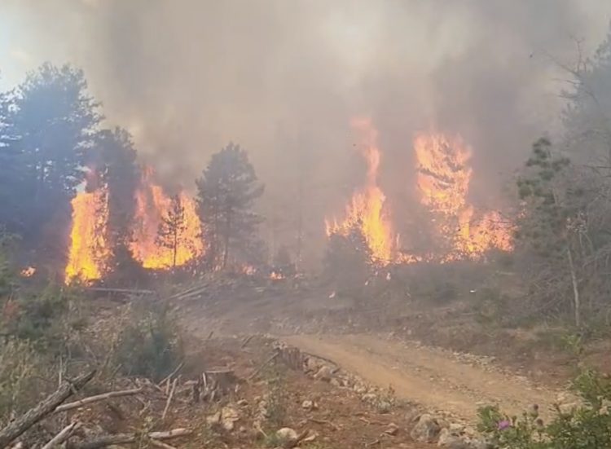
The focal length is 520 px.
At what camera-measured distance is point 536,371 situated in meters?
12.2

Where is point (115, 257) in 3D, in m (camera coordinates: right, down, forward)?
(-10.92, 1.87, 29.64)

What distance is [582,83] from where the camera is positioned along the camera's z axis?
1521cm

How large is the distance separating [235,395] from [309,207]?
38.2 meters

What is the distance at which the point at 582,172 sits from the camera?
1529 centimetres

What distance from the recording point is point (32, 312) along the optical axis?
411 inches

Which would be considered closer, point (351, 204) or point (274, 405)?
point (274, 405)

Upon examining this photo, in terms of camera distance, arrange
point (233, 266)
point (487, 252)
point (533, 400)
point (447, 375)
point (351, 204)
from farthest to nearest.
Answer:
point (351, 204), point (233, 266), point (487, 252), point (447, 375), point (533, 400)

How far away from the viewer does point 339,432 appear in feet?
22.9

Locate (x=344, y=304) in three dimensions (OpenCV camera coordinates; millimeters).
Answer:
(1766, 3644, 23562)

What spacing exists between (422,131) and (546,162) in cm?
2681

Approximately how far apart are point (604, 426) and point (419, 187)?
33.5 m

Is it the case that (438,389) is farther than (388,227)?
No

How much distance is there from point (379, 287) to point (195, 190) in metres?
23.8

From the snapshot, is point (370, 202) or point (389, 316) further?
point (370, 202)

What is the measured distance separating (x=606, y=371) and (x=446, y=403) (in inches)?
155

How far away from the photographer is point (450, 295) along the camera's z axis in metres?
21.2

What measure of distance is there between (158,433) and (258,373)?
205 inches

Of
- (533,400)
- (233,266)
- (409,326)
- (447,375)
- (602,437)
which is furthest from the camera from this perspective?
(233,266)

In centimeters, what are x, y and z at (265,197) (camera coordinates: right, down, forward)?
(-377, -256, 4922)

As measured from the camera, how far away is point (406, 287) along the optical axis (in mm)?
22891

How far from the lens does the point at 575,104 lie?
2577cm

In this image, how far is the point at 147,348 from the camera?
10.8m
